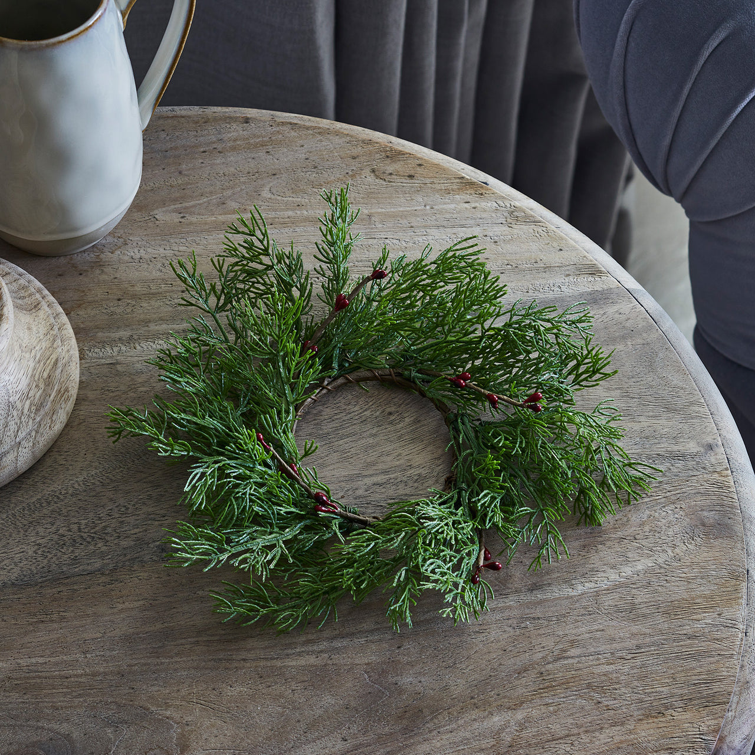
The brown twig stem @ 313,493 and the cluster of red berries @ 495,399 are 11.6 centimeters apart.
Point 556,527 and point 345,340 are 16.0 centimeters apart.
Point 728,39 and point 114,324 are 43.6 centimeters apart.
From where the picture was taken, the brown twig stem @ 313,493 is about 61.2 centimeters away.
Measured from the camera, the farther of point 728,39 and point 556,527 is point 728,39.
